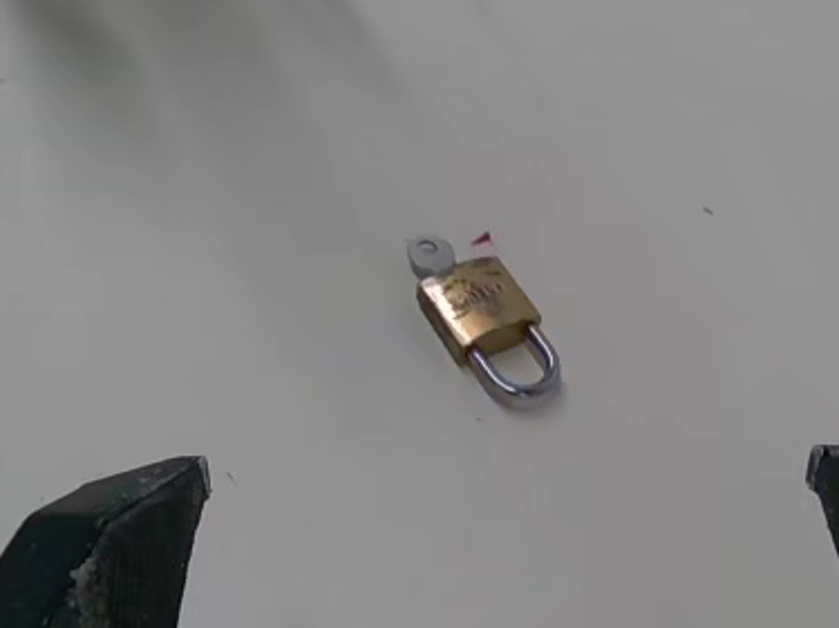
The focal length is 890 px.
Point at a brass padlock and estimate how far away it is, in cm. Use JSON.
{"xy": [475, 305], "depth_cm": 21.8}
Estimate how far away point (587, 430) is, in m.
0.215
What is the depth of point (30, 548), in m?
0.072
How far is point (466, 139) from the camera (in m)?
0.266
